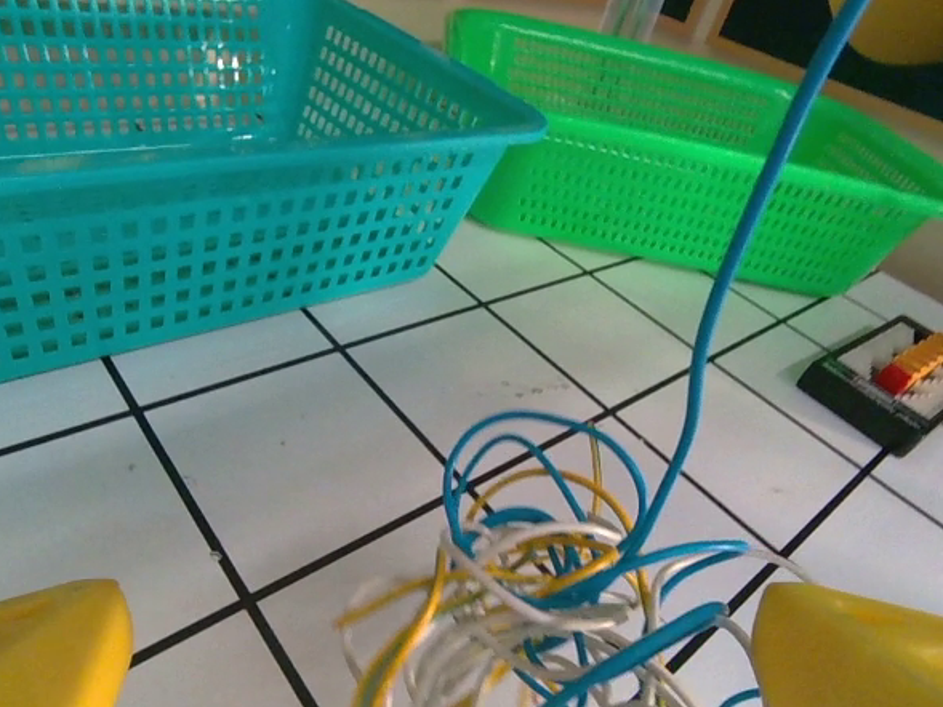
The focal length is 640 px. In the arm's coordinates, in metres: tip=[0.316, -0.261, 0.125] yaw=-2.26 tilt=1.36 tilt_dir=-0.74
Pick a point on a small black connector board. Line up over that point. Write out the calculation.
Small black connector board: at (838, 379)
Going straight down, the gripper lands: below the picture
Error right in the picture ≈ 0.257 m
Error up in the picture ≈ 0.234 m
Picture right, in the arm's axes = (cos(yaw), sin(yaw)) = (cos(-2.26), sin(-2.26)) = (-0.636, -0.772)
Picture up, in the arm's axes = (-sin(yaw), cos(yaw)) = (0.772, -0.636)
Move = error right * picture right + error up * picture up = 0.257 * (-0.636, -0.772) + 0.234 * (0.772, -0.636) = (0.017, -0.347) m
New position = tip + move = (0.316, -0.261) + (0.017, -0.347) = (0.333, -0.608) m
Distance to move = sqrt(0.017^2 + (-0.347)^2) = 0.347 m
Lined up before the move (within 0.02 m)? 0.347 >= 0.02, so no
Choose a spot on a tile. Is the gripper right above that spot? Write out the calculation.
Tile: at (296, 461)
Going straight down, the gripper lands: below the picture
Error right in the picture ≈ -0.035 m
Error up in the picture ≈ 0.131 m
Picture right, in the arm's axes = (cos(yaw), sin(yaw)) = (cos(-2.26), sin(-2.26)) = (-0.636, -0.772)
Picture up, in the arm's axes = (-sin(yaw), cos(yaw)) = (0.772, -0.636)
Move = error right * picture right + error up * picture up = -0.035 * (-0.636, -0.772) + 0.131 * (0.772, -0.636) = (0.123, -0.056) m
New position = tip + move = (0.316, -0.261) + (0.123, -0.056) = (0.439, -0.317) m
Distance to move = sqrt(0.123^2 + (-0.056)^2) = 0.135 m
Lined up (within 0.02 m)? 0.135 >= 0.02, so no
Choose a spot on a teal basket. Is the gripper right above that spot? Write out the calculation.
Teal basket: at (151, 171)
Going straight down, the gripper lands: below the picture
Error right in the picture ≈ -0.092 m
Error up in the picture ≈ 0.147 m
Picture right, in the arm's axes = (cos(yaw), sin(yaw)) = (cos(-2.26), sin(-2.26)) = (-0.636, -0.772)
Picture up, in the arm's axes = (-sin(yaw), cos(yaw)) = (0.772, -0.636)
Move = error right * picture right + error up * picture up = -0.092 * (-0.636, -0.772) + 0.147 * (0.772, -0.636) = (0.172, -0.022) m
New position = tip + move = (0.316, -0.261) + (0.172, -0.022) = (0.488, -0.283) m
Distance to move = sqrt(0.172^2 + (-0.022)^2) = 0.173 m
Lined up (within 0.02 m)? 0.173 >= 0.02, so no
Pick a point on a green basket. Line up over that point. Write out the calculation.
Green basket: at (646, 168)
Going straight down, the gripper lands: below the picture
Error right in the picture ≈ 0.138 m
Error up in the picture ≈ 0.334 m
Picture right, in the arm's axes = (cos(yaw), sin(yaw)) = (cos(-2.26), sin(-2.26)) = (-0.636, -0.772)
Picture up, in the arm's axes = (-sin(yaw), cos(yaw)) = (0.772, -0.636)
Move = error right * picture right + error up * picture up = 0.138 * (-0.636, -0.772) + 0.334 * (0.772, -0.636) = (0.170, -0.319) m
New position = tip + move = (0.316, -0.261) + (0.170, -0.319) = (0.486, -0.580) m
Distance to move = sqrt(0.170^2 + (-0.319)^2) = 0.361 m
Lined up before the move (within 0.02 m)? 0.361 >= 0.02, so no
